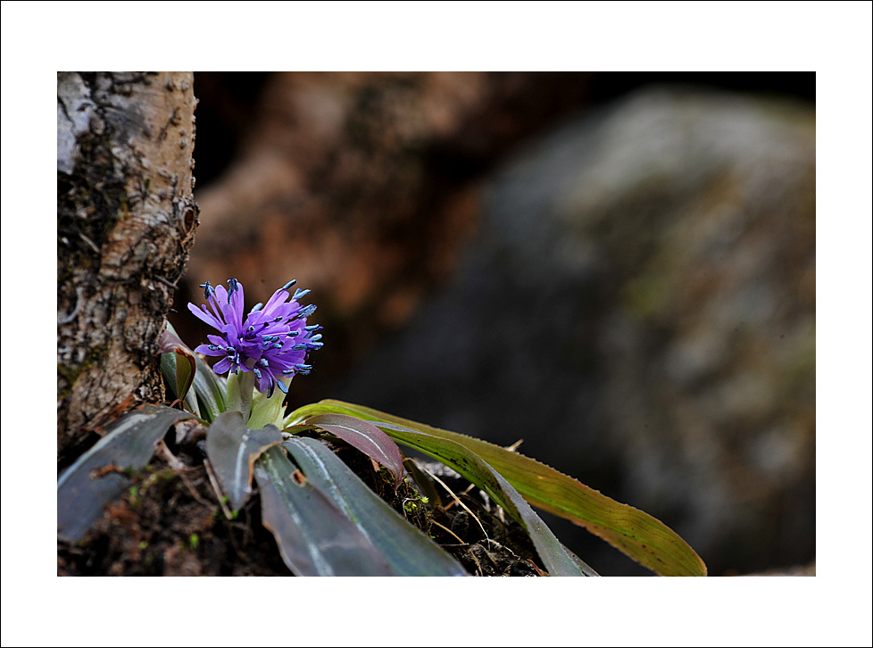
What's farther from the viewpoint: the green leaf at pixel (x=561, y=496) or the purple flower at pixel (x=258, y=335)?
green leaf

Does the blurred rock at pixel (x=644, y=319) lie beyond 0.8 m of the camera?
no

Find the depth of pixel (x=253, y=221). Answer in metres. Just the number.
0.398

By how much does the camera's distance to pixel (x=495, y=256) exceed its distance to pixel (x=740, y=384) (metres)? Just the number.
0.122

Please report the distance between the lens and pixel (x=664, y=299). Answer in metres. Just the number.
0.416

